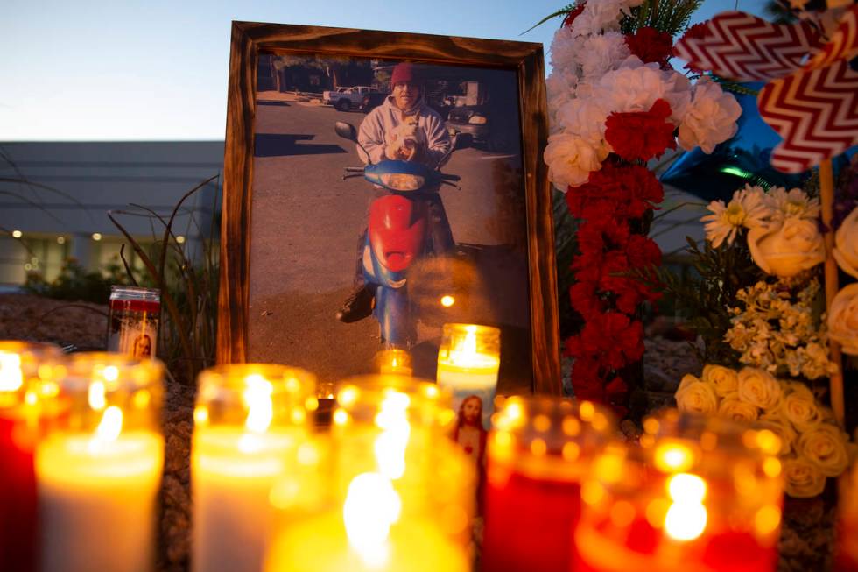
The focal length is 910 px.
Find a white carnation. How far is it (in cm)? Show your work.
Location: (708, 117)
Endpoints: (690, 150), (720, 86)
Size in the image = sqrt((720 - 690)^2 + (150 - 86)^2) = 71 px
True size: about 7.6 cm
Depth = focal length * true size / size in the image = 910 * 7.6 / 71 = 97.4 cm
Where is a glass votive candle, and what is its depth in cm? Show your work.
Location: (470, 369)
Endpoints: (466, 324), (475, 423)
Size in the image = sqrt((475 - 466)^2 + (423 - 324)^2) = 99 px
True size: about 8.6 cm
Depth = focal length * true size / size in the image = 910 * 8.6 / 99 = 79.1 cm
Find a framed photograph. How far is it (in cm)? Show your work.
Location: (386, 201)
Endpoints: (244, 22), (523, 390)
Size in the image = sqrt((523 - 244)^2 + (390 - 22)^2) = 462 px
True size: about 51.2 cm
Depth = focal length * true size / size in the image = 910 * 51.2 / 462 = 100.8 cm
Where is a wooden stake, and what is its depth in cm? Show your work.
Location: (830, 279)
Endpoints: (827, 158), (840, 424)
Size in the image = sqrt((840 - 827)^2 + (424 - 158)^2) = 266 px
True size: about 22.8 cm
Depth = focal length * true size / size in the image = 910 * 22.8 / 266 = 78.0 cm
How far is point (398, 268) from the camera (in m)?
1.003
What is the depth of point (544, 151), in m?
1.015
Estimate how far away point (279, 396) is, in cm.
57.4
